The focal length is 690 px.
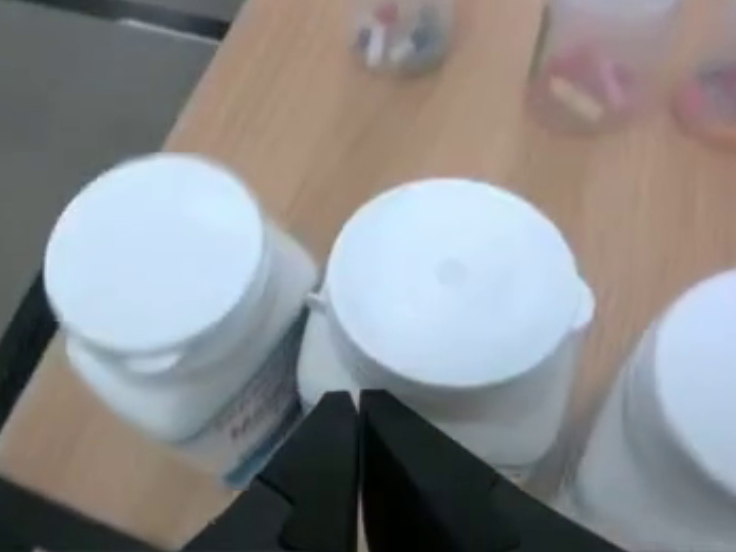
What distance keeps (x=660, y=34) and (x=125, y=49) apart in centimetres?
152.7

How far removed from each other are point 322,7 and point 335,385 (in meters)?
0.176

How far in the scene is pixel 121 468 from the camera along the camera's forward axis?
17.3cm

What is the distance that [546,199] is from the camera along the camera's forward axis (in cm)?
21.2

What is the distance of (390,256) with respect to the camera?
0.351ft

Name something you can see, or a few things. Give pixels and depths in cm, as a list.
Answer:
- white bottles [455, 328]: 10.2 cm

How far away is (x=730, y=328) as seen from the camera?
0.332 feet

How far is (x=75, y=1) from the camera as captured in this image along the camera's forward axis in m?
1.591

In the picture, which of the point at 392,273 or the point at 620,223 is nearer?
the point at 392,273

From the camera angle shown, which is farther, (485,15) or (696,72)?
(485,15)

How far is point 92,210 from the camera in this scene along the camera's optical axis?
0.117m

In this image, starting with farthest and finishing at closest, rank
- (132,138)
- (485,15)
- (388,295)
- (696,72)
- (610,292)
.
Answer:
(132,138), (485,15), (696,72), (610,292), (388,295)

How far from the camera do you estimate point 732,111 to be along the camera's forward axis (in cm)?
21.4

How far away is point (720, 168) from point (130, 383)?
0.179 metres

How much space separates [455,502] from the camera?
0.069 meters

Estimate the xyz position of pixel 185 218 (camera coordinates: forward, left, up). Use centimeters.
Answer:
(11.6, 3.2, 1.0)

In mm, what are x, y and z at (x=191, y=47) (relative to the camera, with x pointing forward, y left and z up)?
(1511, 397, 509)
